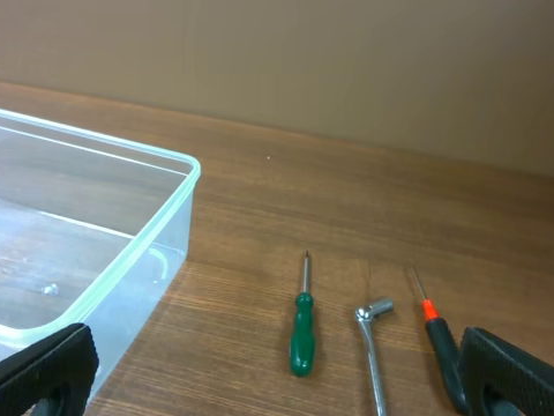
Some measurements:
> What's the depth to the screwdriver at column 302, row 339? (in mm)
278
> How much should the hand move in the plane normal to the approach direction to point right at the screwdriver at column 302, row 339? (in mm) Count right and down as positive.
(17, 134)
